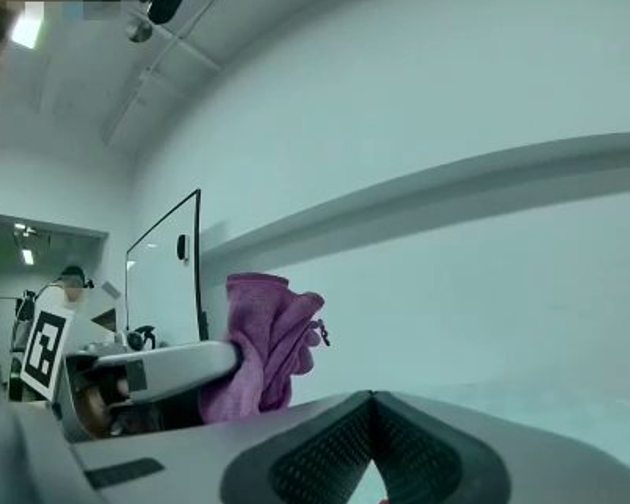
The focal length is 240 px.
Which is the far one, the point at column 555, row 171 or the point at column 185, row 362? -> the point at column 555, row 171
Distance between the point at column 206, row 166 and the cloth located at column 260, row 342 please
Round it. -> 60 in
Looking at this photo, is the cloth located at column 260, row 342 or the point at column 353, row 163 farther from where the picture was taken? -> the point at column 353, row 163
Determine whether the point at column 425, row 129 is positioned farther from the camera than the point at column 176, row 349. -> yes
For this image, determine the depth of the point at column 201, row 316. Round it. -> 38 in
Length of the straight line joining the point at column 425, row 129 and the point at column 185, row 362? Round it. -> 32 in
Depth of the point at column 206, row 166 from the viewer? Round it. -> 55 in
